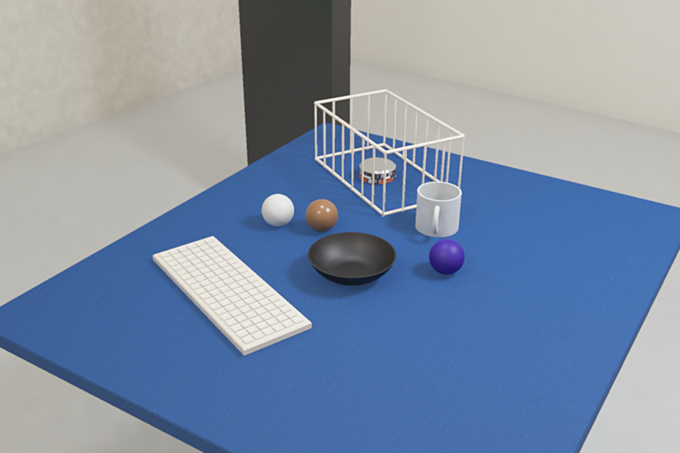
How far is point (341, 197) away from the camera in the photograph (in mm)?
1761

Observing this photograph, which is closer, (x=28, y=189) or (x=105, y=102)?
(x=28, y=189)

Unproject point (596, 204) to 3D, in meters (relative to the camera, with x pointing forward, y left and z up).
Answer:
(1.737, -0.567, 0.049)

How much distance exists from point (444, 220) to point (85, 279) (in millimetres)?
704

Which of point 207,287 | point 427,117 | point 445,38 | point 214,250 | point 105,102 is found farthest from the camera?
point 445,38

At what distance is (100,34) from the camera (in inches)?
158.53

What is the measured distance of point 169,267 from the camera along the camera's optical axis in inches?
57.89

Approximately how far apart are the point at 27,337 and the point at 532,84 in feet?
12.028

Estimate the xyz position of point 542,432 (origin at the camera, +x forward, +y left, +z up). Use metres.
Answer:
(1.117, -0.288, -0.293)

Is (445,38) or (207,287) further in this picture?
(445,38)

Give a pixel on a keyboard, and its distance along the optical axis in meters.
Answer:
(231,295), 1.386 meters

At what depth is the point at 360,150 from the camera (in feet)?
6.507

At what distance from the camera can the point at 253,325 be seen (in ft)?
4.291

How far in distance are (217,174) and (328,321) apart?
7.666 feet

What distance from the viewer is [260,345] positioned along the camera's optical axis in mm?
1275

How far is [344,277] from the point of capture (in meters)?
1.390

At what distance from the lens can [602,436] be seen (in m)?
2.143

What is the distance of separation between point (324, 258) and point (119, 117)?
3.000m
